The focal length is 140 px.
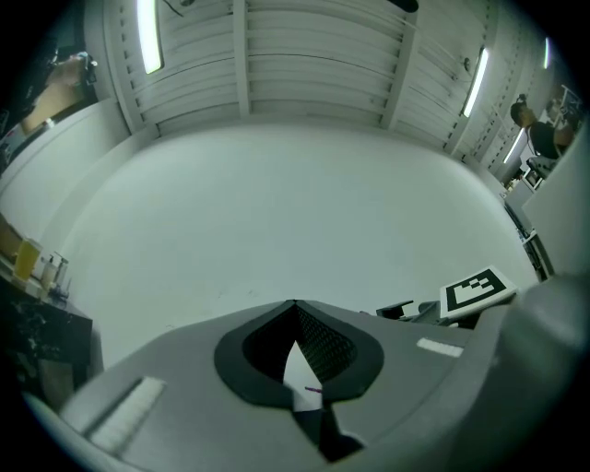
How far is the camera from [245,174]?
0.539 meters

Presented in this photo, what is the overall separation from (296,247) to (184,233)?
13.45 inches

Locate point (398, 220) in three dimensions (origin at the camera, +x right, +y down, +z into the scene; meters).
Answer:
(0.354, -0.046, 0.416)

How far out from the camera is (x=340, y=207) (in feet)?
1.441

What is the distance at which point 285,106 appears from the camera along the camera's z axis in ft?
4.630

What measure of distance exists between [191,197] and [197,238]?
0.715ft

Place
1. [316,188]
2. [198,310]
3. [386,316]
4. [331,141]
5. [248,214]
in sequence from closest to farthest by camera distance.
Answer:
[386,316] < [198,310] < [248,214] < [316,188] < [331,141]

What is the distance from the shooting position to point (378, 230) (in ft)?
1.290

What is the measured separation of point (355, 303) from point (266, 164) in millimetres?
624

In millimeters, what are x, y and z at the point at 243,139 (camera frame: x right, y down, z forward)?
(-352, -636, 799)

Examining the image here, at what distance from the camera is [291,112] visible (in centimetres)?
147.9

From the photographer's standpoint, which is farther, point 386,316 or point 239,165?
point 239,165

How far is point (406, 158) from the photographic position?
77.6 centimetres

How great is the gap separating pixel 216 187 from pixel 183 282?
0.373 m

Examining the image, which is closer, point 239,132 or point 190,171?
point 190,171

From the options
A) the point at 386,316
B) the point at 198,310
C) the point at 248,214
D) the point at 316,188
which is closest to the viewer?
the point at 386,316

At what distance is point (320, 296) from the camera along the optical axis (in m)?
0.287

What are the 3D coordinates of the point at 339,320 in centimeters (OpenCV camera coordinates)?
(2.4, 4.8, 6.9)

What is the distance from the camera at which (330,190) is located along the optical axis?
19.28 inches

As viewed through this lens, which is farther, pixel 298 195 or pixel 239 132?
pixel 239 132

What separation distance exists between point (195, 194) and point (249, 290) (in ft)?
1.435

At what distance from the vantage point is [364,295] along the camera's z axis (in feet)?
0.943

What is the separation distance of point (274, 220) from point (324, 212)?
15.6cm
